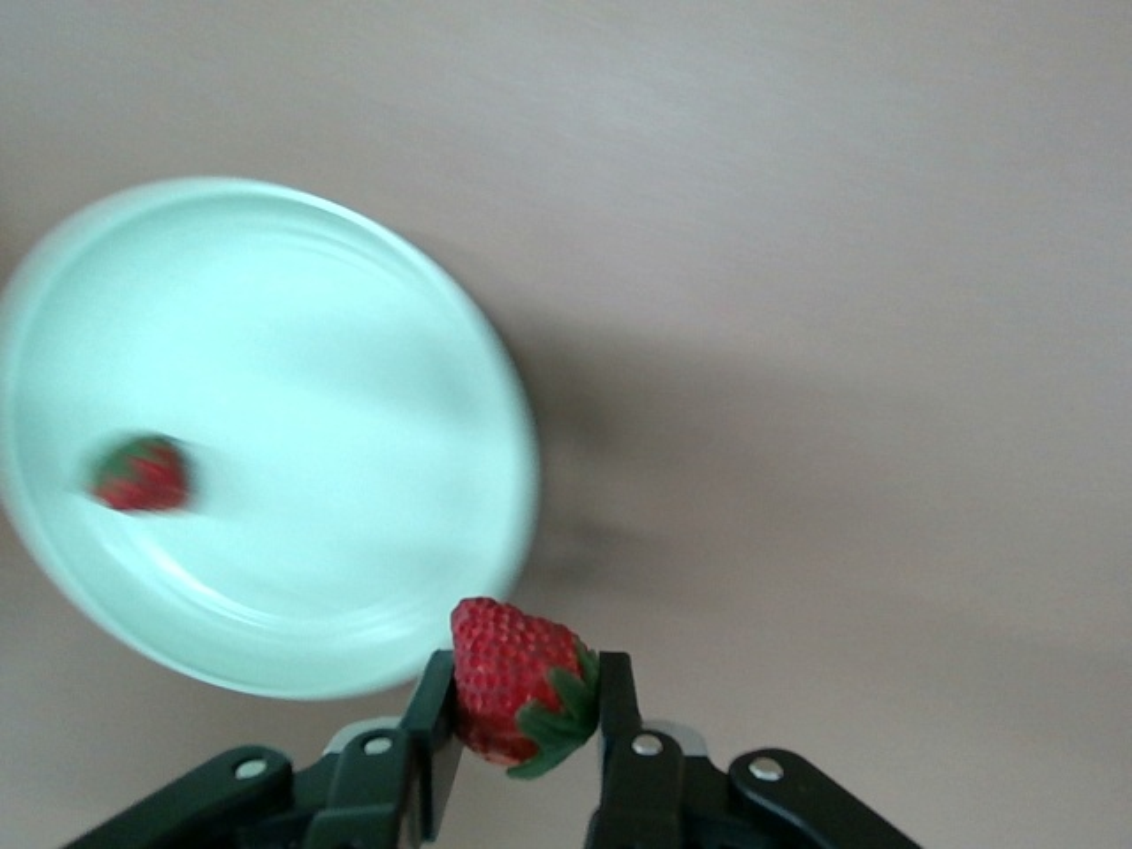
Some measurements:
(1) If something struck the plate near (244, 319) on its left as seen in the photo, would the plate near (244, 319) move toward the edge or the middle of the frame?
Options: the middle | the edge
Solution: the middle
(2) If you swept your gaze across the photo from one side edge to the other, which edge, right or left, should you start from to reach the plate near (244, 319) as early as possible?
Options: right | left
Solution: left
